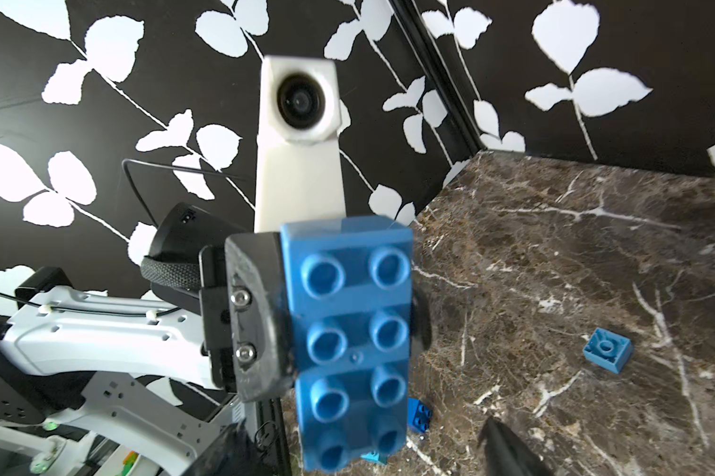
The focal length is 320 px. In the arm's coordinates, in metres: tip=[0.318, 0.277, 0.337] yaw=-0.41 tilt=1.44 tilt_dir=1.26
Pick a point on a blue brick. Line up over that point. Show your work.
Blue brick: at (346, 257)
Spot straight below the gripper: (364, 434)
Gap right in the picture: about 0.026 m (measured parallel to the ground, though from here the point appears left of the landing spot)
Gap up in the picture: about 0.012 m
Picture right, in the arm's axes = (cos(yaw), sin(yaw)) = (cos(-0.41), sin(-0.41)) = (0.917, -0.399)
Picture up, in the arm's axes = (-sin(yaw), cos(yaw)) = (0.399, 0.917)
Move = gap right * picture right + gap up * picture up = 0.026 * (0.917, -0.399) + 0.012 * (0.399, 0.917) = (0.029, 0.001) m
Target = tip + move = (0.318, 0.277) + (0.029, 0.001) = (0.347, 0.278) m
Distance to move = sqrt(0.029^2 + 0.001^2) = 0.029 m
Lined up before moving (within 0.02 m)? 0.029 >= 0.02, so no
